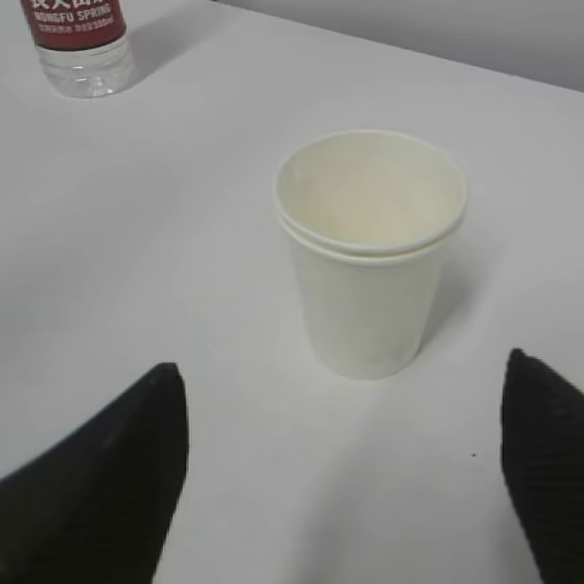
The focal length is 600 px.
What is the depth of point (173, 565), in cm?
21.4
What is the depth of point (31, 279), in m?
0.316
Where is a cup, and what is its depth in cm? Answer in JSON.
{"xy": [370, 201], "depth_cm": 26.6}
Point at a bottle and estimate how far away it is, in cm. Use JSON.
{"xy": [78, 35], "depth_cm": 41.7}
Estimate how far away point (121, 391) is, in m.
0.267
